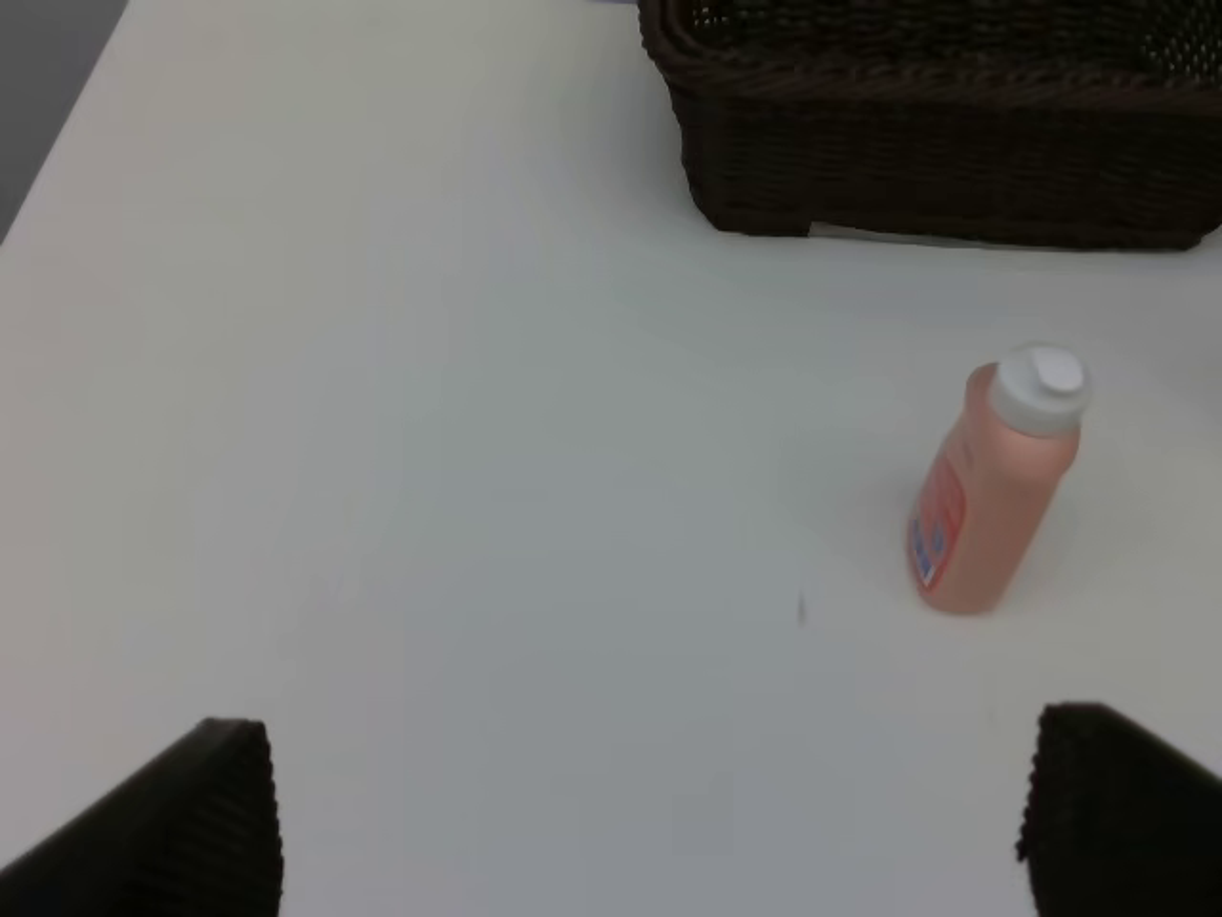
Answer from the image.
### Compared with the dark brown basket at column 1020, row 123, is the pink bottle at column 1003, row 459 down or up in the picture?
Down.

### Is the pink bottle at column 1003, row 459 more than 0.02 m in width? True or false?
True.

